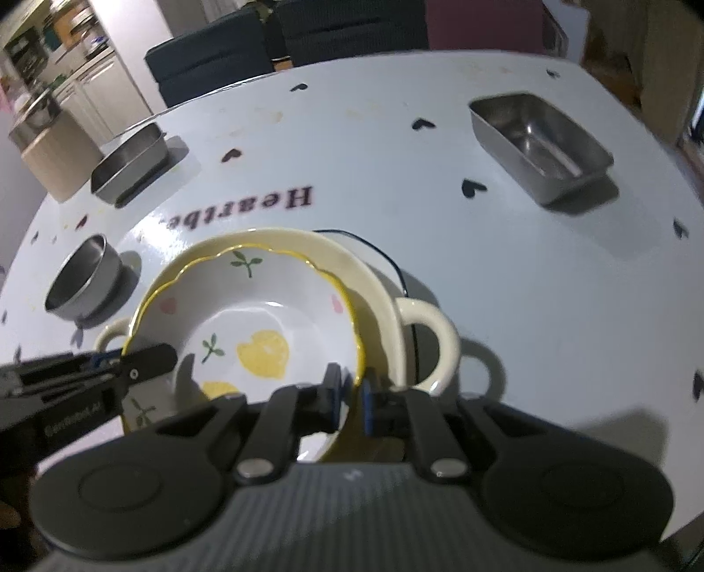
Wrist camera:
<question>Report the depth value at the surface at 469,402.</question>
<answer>8.2 cm</answer>
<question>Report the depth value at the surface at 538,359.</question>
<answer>19.1 cm</answer>
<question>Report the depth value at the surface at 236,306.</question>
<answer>17.4 cm</answer>
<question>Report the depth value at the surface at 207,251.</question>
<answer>16.5 cm</answer>
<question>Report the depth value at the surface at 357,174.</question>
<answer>29.5 cm</answer>
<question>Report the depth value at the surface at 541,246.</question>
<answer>23.0 cm</answer>
